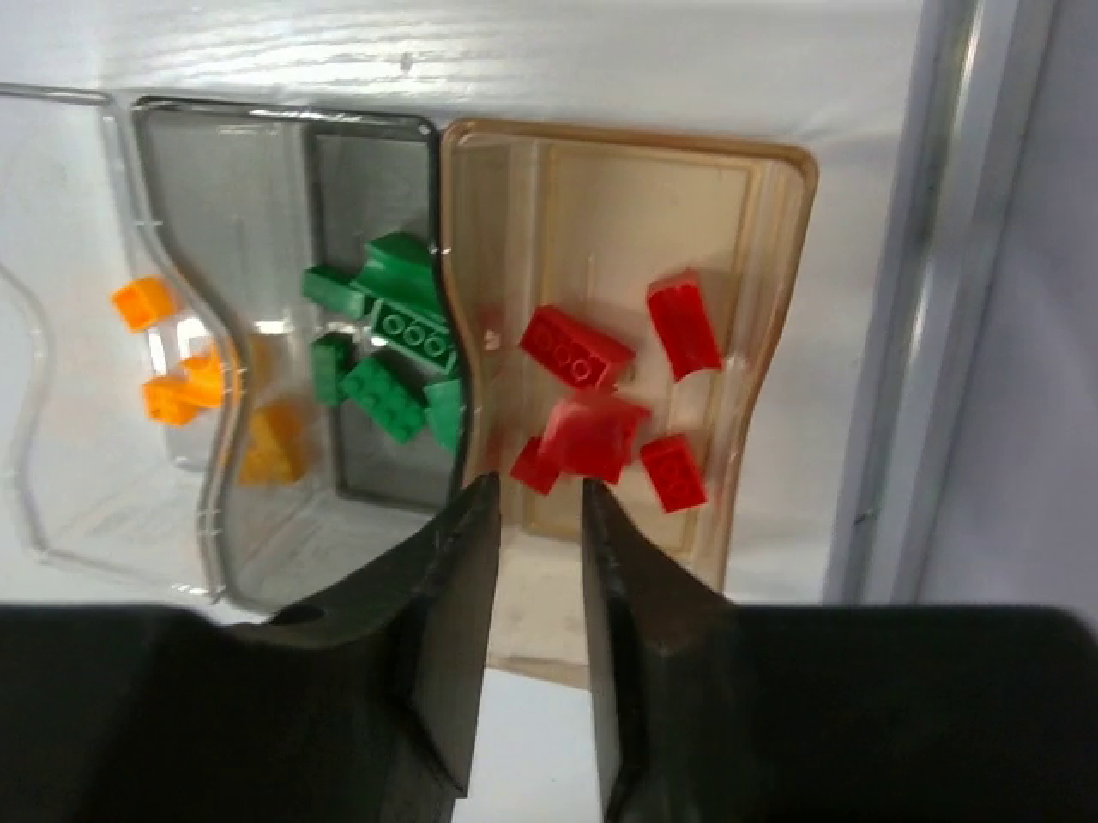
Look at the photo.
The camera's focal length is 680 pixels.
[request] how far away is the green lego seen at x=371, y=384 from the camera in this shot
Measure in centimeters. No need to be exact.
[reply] 24cm.
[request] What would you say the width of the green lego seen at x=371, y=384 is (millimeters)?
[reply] Around 17mm across.
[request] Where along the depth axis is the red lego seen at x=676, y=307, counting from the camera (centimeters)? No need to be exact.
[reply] 21cm.
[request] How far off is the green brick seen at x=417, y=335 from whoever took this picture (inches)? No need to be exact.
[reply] 9in.
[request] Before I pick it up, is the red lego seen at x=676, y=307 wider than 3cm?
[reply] nope
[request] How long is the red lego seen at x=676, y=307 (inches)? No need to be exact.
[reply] I'd put the red lego seen at x=676, y=307 at 1in.
